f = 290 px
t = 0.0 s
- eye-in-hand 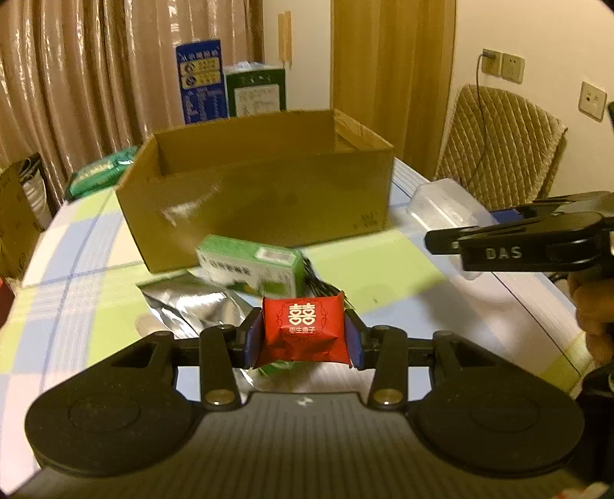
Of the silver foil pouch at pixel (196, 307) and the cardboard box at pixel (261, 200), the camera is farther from the cardboard box.
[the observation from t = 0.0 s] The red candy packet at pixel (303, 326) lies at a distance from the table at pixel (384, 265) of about 23.9 cm.
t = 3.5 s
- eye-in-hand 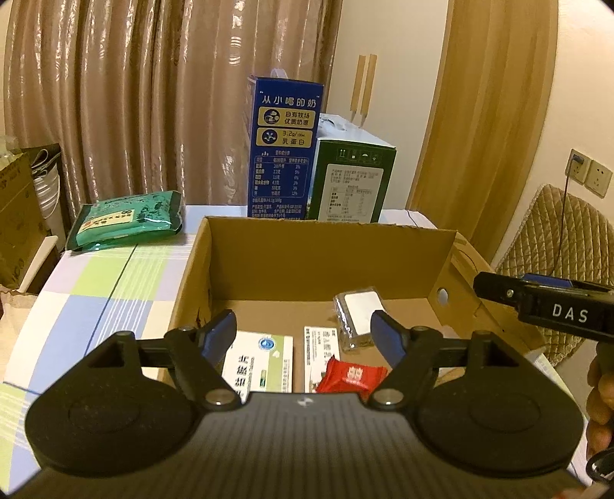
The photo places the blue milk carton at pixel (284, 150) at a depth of 37.6 cm.
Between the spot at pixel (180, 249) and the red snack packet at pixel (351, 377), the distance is 34.3 cm.
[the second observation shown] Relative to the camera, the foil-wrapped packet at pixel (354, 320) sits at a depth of 32.8 cm.
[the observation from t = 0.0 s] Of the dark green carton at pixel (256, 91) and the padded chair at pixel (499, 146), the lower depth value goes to the dark green carton.
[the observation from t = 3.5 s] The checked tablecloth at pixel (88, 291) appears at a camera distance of 32.8 cm.
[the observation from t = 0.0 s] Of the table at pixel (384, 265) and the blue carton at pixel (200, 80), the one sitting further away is the blue carton.
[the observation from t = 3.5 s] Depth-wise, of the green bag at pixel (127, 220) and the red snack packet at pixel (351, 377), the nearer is the red snack packet.
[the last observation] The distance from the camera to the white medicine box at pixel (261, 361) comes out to 27.3 cm.
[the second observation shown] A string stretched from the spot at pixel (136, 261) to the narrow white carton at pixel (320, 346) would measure 31.9 cm.
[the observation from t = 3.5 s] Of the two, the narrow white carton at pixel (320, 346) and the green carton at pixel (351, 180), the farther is the green carton.
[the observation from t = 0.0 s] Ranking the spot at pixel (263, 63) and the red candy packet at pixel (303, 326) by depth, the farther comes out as the spot at pixel (263, 63).
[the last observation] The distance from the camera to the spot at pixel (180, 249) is 44.8 cm.
